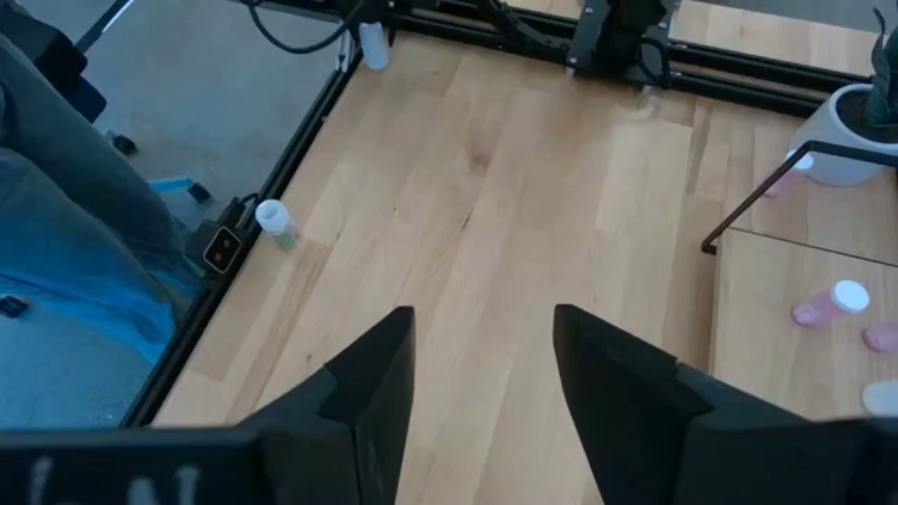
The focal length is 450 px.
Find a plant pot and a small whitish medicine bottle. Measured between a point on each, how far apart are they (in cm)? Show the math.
Plant pot: pixel (836, 170), depth ≈ 52.5 cm
Small whitish medicine bottle: pixel (272, 216), depth ≈ 49.8 cm
Gap in the image plane ≈ 65.3 cm
Depth gap = 52.5 - 49.8 = 2.7 cm
Straight-line distance = √(gap in the image plane² + depth gap²) = √(65.3² + 2.7²) = 65.4 cm
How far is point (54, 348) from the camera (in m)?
1.357
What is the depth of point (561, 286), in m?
0.507
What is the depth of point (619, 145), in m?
0.590
